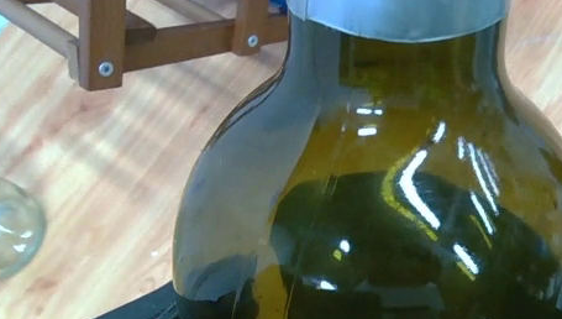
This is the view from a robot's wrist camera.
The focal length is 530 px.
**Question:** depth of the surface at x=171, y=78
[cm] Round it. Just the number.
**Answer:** 50

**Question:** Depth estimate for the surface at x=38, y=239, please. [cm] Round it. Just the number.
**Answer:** 48

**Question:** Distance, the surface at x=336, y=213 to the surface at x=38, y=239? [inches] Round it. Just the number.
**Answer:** 18

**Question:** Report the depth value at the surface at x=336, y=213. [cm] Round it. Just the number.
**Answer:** 7

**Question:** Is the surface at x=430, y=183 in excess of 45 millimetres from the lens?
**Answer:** yes

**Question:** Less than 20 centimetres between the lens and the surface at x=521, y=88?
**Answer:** no

